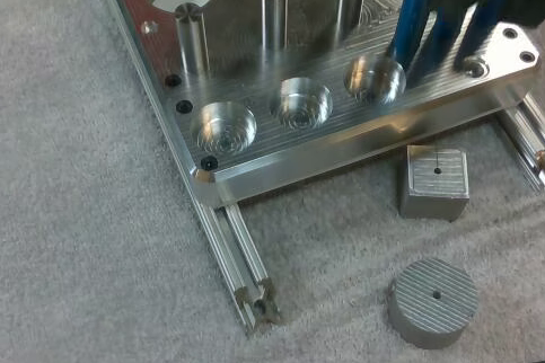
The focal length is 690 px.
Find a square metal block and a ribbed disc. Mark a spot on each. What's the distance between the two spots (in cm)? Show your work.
Square metal block: at (433, 183), depth ≈ 44.3 cm
Ribbed disc: at (433, 301), depth ≈ 40.7 cm
Gap in the image plane ≈ 7.4 cm
Depth gap = 44.3 − 40.7 = 3.6 cm
Total distance = √(gap in the image plane² + depth gap²) = √(7.4² + 3.6²) = 8.2 cm
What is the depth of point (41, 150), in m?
0.481
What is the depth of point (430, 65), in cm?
45.0
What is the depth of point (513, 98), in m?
0.472
